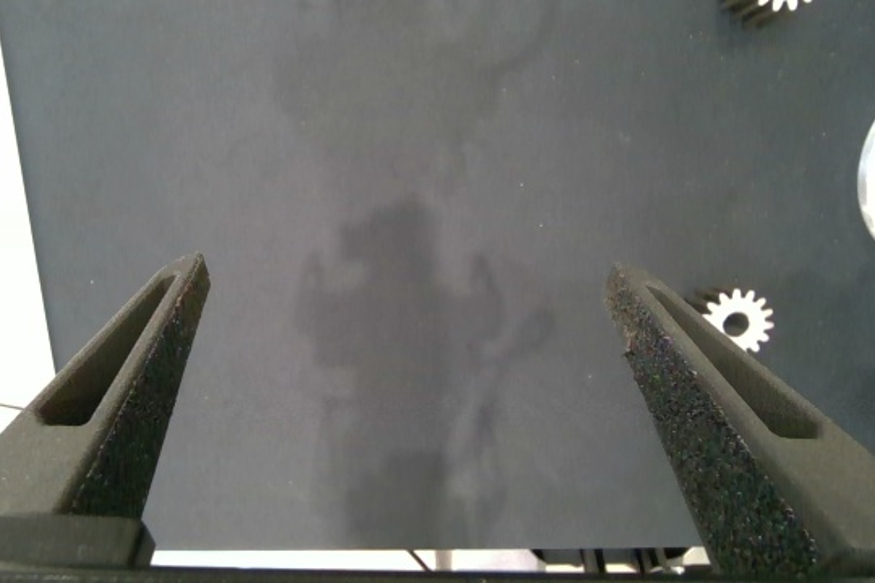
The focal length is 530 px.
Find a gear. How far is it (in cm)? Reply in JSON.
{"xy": [736, 313], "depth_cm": 30.8}
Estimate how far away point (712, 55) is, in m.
0.304
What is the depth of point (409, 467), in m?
0.358
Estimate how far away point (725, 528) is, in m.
0.082
